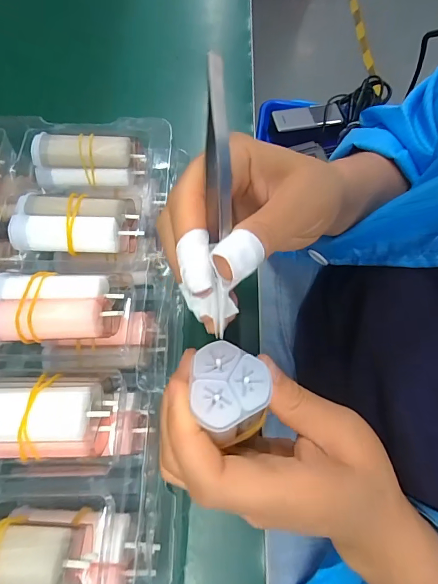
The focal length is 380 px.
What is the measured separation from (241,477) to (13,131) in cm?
25.8

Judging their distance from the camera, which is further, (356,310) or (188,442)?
(356,310)

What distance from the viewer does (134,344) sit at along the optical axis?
234mm

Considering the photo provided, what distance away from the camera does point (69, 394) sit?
19.0 centimetres

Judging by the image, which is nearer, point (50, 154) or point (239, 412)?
point (239, 412)

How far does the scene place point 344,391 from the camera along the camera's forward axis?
1.015 feet

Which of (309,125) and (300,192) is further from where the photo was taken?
(309,125)

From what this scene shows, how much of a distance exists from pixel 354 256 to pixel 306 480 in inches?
6.56

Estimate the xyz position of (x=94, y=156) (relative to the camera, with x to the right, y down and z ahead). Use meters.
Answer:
(-0.079, -0.087, 0.232)

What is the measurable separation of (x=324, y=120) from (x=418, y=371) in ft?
1.822

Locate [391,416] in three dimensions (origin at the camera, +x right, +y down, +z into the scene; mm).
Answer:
(103, 72, 234)

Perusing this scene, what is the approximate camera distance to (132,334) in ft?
0.772

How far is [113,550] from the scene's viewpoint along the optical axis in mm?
201

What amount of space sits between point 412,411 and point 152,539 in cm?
15.2

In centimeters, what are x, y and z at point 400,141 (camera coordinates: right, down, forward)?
(14.0, -11.6, 27.2)

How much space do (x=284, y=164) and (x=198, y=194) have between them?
0.164ft

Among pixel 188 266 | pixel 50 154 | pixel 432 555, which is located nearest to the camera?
pixel 188 266

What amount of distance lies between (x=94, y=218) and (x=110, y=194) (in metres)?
0.034

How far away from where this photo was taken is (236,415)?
6.45 inches

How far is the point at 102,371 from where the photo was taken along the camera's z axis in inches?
9.28

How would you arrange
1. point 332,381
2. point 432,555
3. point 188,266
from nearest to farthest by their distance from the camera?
point 188,266 → point 432,555 → point 332,381

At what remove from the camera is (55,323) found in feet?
0.650

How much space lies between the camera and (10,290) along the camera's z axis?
0.205m
